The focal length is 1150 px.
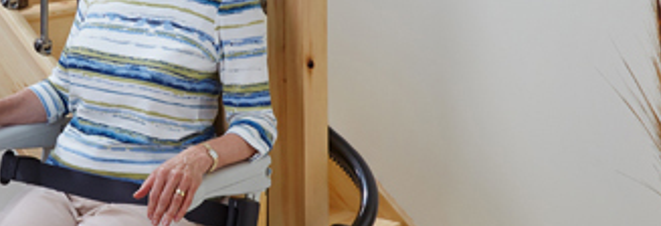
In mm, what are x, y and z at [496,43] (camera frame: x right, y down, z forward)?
(405, -171, 2849)

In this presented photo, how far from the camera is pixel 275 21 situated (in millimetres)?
2017

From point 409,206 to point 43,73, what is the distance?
1.11 meters

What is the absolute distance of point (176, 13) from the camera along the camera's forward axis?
186 cm

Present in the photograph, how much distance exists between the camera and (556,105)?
2.78 m

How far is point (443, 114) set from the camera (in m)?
2.98

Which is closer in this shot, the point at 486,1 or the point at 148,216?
the point at 148,216

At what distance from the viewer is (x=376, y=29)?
3063 mm

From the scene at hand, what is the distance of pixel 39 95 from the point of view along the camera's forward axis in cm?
201

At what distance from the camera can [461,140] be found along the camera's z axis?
9.71 feet

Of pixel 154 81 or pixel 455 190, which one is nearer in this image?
pixel 154 81

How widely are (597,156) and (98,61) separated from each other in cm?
132

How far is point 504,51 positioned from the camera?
9.32ft

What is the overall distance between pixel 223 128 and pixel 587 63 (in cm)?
105

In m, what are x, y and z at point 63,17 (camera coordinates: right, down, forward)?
(-0.63, -0.23, 2.70)

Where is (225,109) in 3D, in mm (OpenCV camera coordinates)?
(-175, -5, 1907)

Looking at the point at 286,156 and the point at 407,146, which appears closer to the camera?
the point at 286,156

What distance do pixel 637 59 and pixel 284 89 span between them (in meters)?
0.98

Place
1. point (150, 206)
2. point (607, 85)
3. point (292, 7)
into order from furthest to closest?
point (607, 85), point (292, 7), point (150, 206)

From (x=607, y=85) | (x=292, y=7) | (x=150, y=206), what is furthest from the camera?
(x=607, y=85)

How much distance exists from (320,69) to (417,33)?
3.25 ft

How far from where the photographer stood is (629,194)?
2.71 m

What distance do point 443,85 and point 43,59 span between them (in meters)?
1.05
